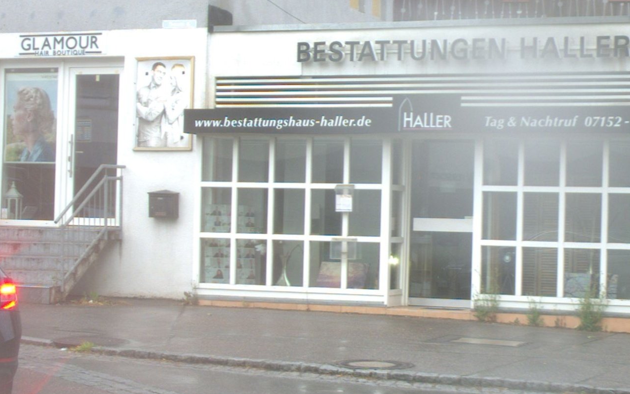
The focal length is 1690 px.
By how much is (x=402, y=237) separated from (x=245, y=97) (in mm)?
3235

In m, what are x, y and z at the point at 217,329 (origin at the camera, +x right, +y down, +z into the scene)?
(-1.07, 1.45, 18.57)

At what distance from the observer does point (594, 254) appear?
2097cm

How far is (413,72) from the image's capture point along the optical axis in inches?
853

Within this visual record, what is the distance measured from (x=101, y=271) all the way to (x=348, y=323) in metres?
4.89

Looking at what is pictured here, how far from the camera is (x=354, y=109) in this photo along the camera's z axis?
72.3 feet

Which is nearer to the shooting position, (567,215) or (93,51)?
(567,215)

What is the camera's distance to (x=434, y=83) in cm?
2220

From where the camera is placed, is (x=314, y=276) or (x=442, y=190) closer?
(x=314, y=276)

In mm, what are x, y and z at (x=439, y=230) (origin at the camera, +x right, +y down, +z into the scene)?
(1598, 425, 21661)

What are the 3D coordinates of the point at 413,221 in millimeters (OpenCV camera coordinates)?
(1264, 313, 21827)

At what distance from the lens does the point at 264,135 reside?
2208 cm

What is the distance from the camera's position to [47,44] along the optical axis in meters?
23.8

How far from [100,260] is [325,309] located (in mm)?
3110

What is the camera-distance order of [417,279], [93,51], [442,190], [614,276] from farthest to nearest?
1. [442,190]
2. [93,51]
3. [417,279]
4. [614,276]

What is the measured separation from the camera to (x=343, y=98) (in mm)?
22705

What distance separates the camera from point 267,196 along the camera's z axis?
2288 cm

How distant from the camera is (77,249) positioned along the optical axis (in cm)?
2206

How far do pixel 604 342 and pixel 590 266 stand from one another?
140cm

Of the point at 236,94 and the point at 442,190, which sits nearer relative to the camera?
the point at 236,94

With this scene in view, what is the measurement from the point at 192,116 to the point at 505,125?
15.3 ft

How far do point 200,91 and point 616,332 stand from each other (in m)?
6.58

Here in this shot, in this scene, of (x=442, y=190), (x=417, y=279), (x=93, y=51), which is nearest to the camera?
(x=417, y=279)
